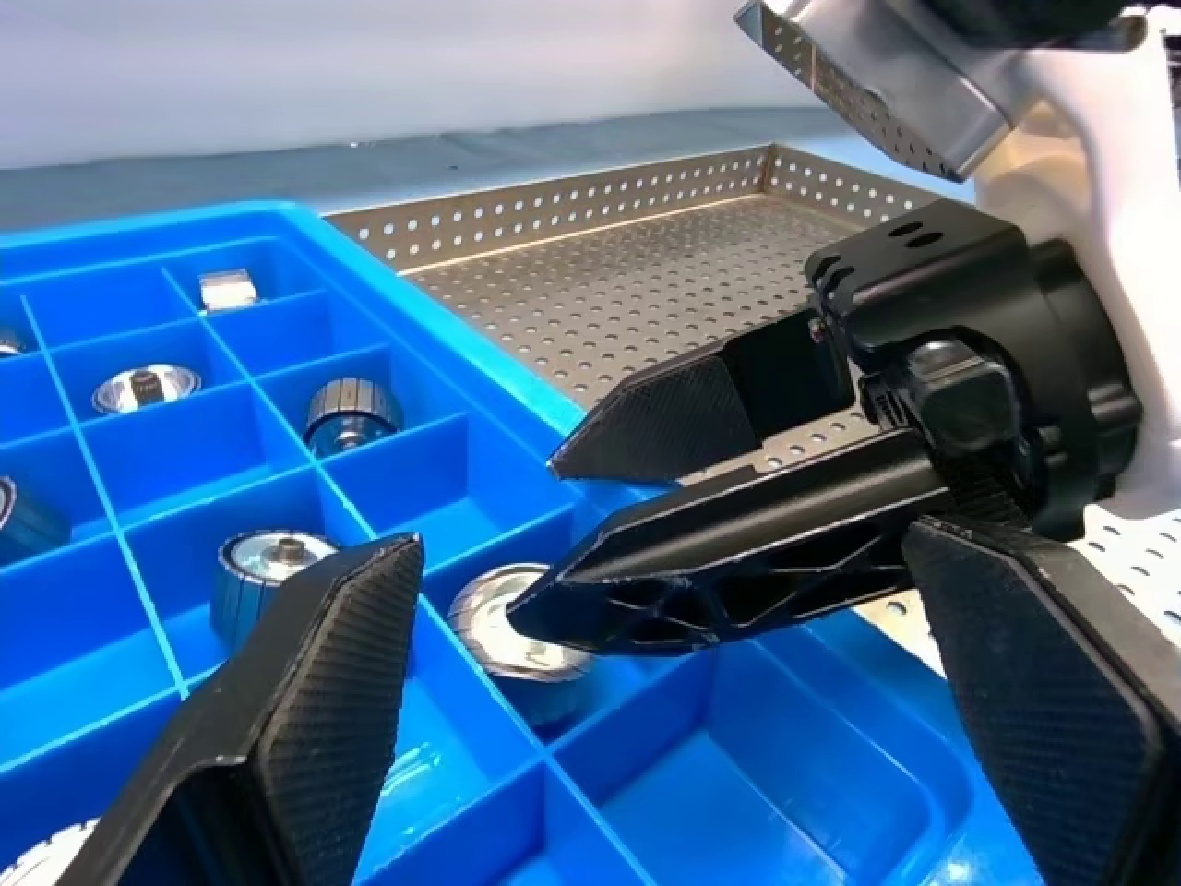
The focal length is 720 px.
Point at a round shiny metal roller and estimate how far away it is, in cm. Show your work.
Pixel: (255, 562)
Opposite edges: (211, 615), (295, 532)
Size in pixels = √((295 − 211)² + (615 − 532)²) = 118 px
Real size ≈ 3.0 cm
Depth = focal length × real size ÷ size in pixels = 720 × 3.0 ÷ 118 = 18.3 cm
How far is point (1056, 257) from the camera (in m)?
0.113
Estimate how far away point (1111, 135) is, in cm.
10.0
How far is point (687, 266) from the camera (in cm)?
47.8
